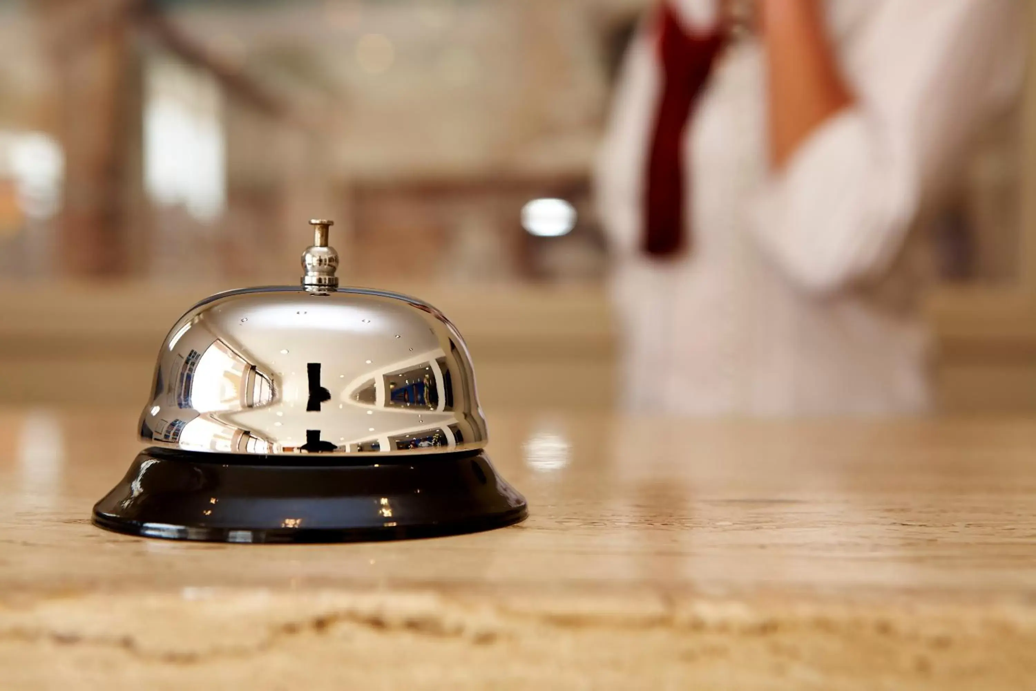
What's the camera's distance to the black bell base at (308,498)? In centimeters, please. Reply in plain English.
Answer: From the viewpoint of this photo, the black bell base at (308,498) is 29.8 centimetres away.
What's your best estimate of how long the black bell base at (308,498) is? In centimeters, please. Reply in plain English.
Answer: At full length, the black bell base at (308,498) measures close to 8.3 centimetres.
